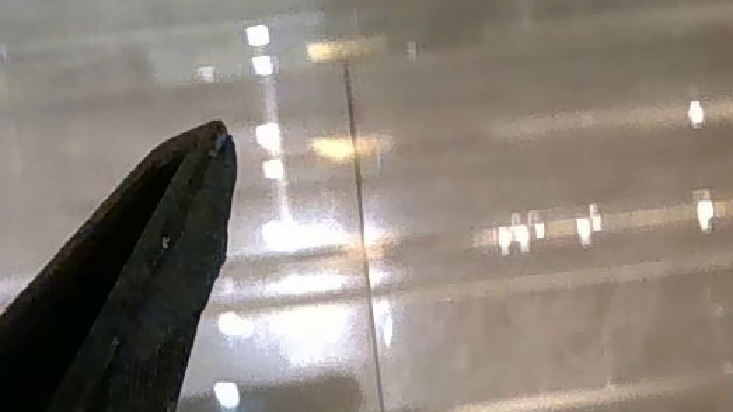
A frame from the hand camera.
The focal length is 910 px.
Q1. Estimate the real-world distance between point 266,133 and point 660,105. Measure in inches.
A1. 5.0 inches

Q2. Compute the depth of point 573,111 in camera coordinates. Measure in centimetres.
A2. 28.6 centimetres

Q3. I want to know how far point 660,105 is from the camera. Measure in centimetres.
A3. 28.6 centimetres

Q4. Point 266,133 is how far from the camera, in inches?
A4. 11.6 inches

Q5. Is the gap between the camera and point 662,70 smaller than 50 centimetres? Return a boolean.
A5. true

